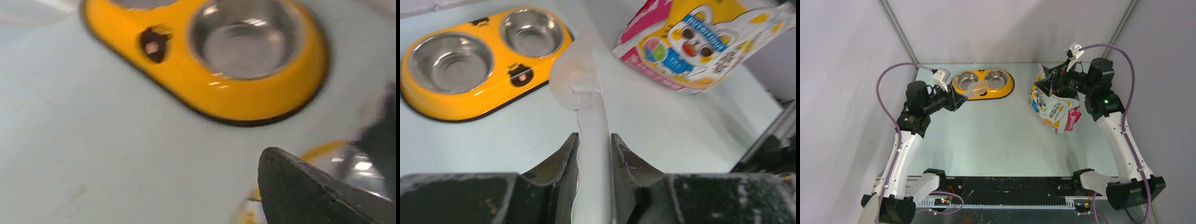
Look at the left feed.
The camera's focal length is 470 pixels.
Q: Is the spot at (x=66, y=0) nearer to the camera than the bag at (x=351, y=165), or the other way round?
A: The bag at (x=351, y=165).
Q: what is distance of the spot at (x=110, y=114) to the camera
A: 59 cm.
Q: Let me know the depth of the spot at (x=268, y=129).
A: 57 cm.
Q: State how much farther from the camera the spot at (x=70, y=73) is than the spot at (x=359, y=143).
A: 39 cm.
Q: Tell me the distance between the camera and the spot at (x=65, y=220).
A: 52 cm.
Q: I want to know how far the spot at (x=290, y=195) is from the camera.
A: 13 cm.
